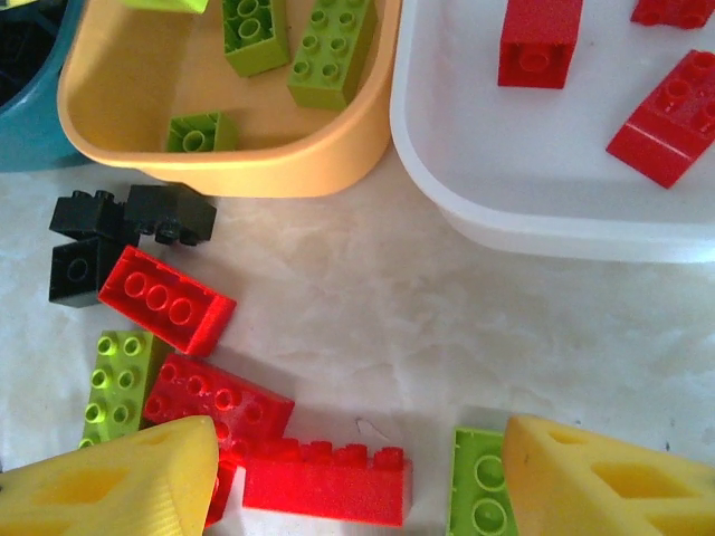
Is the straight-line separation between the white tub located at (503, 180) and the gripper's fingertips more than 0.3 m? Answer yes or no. No
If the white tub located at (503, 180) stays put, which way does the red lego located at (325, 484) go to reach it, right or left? Right
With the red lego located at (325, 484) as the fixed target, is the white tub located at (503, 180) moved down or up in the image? Down
